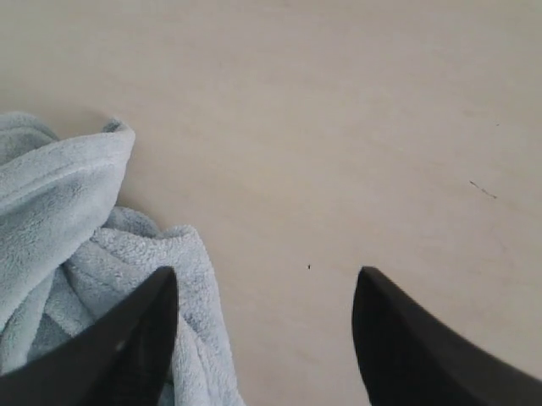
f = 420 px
How far off is the spot at pixel x=376, y=231 from whoever took this picture, in mm? A rough figure will do.

316 millimetres.

Of the two, the spot at pixel x=457, y=35 and the spot at pixel x=489, y=348, which is closest to the camera?

The spot at pixel x=489, y=348.

please estimate depth for the spot at pixel x=266, y=101
I need it in mm. A rough figure will do.

379 millimetres.

how far away is the spot at pixel x=536, y=84 from the camera in this shot
I need it in mm. A rough figure will do.

355 millimetres.

Okay, the spot at pixel x=194, y=91 versus the spot at pixel x=244, y=212: which one's closer to the camera?

The spot at pixel x=244, y=212.

What is the Euclidean distance between the spot at pixel x=536, y=84 and the spot at pixel x=244, y=212, in mm? A rough figure will do.

269 millimetres.

